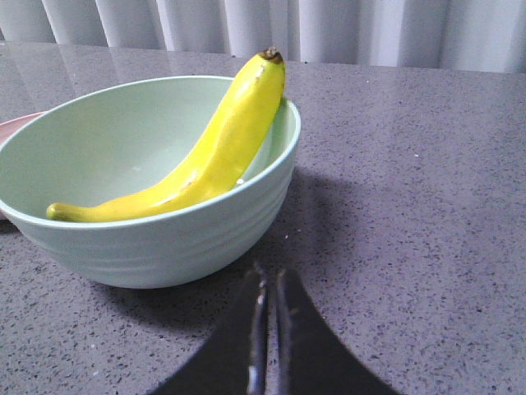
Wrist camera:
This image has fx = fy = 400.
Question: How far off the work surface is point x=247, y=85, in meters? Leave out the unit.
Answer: 0.110

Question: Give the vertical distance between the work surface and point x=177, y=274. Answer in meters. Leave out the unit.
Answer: 0.044

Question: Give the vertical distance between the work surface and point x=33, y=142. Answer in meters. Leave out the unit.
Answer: 0.083

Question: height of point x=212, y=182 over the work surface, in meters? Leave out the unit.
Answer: 0.050

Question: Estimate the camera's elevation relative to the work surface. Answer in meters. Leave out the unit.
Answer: 0.209

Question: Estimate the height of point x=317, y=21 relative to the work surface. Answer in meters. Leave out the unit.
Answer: 0.058

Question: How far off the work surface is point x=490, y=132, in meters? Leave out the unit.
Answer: 0.000

